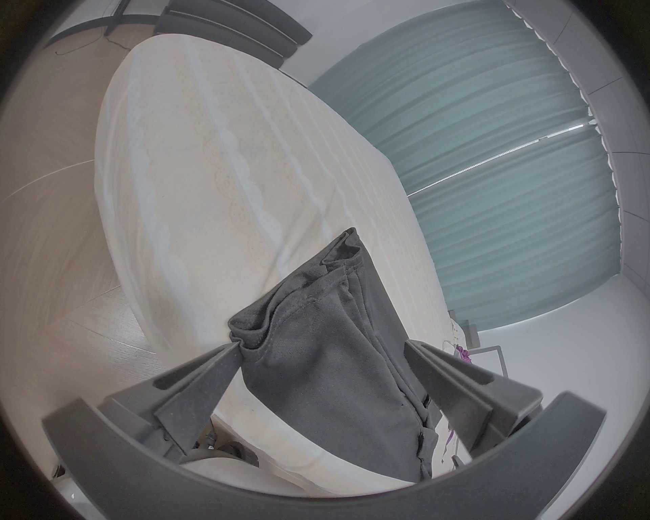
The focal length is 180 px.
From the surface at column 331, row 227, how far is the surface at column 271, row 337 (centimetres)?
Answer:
Approx. 14.1 cm
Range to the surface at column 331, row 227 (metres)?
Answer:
Approx. 0.206 m
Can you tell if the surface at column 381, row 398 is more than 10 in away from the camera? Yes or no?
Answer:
No
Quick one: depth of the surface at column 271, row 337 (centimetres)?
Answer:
Approx. 10.5 cm
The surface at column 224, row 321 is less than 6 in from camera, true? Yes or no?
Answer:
Yes
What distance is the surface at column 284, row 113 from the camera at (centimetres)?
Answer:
Approx. 20.9 cm
